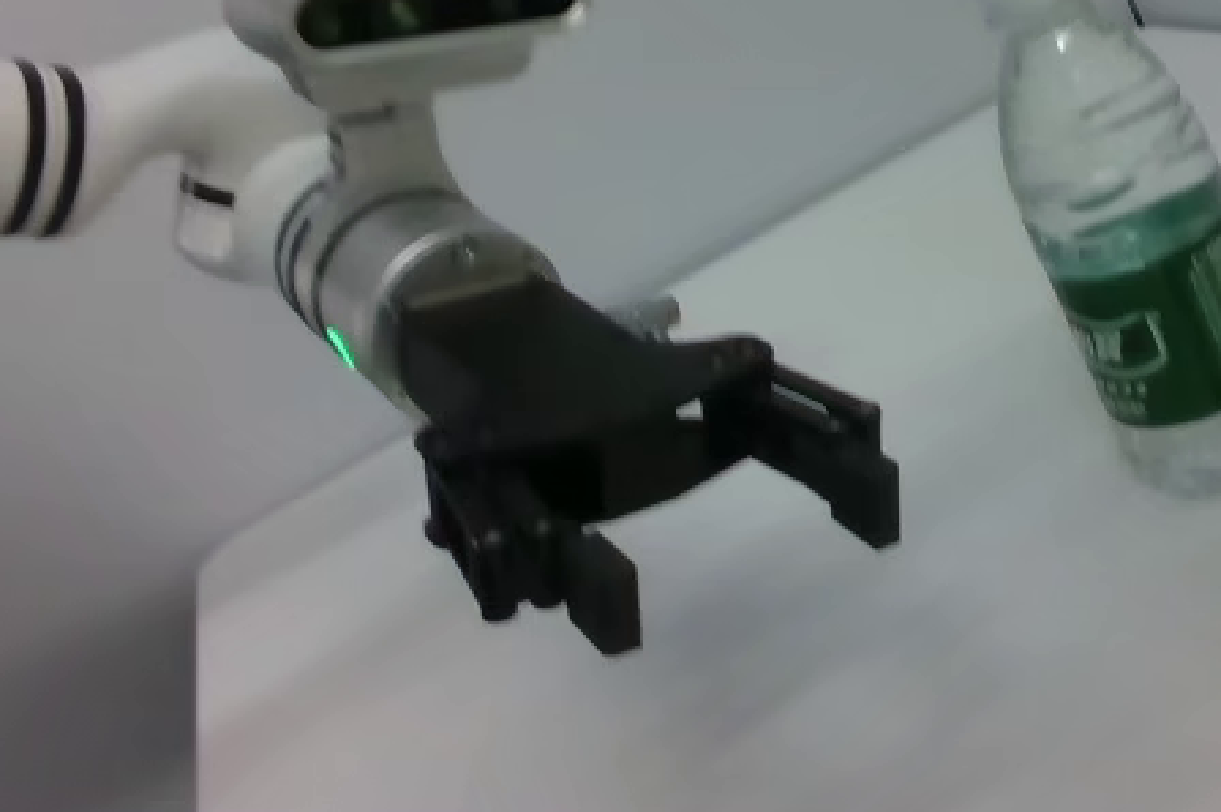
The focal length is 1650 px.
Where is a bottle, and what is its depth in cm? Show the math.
Pixel: (1110, 164)
Edges: (1036, 250), (1219, 172)
Span in the image = sqrt((1219 - 1036)^2 + (250 - 172)^2) = 199 px
Physical span ≈ 5.8 cm
Depth = focal length * physical span / span in the image = 1650 * 5.8 / 199 = 48.1 cm
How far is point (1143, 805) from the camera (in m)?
0.400
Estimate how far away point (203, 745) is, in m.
0.652
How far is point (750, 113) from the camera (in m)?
0.931
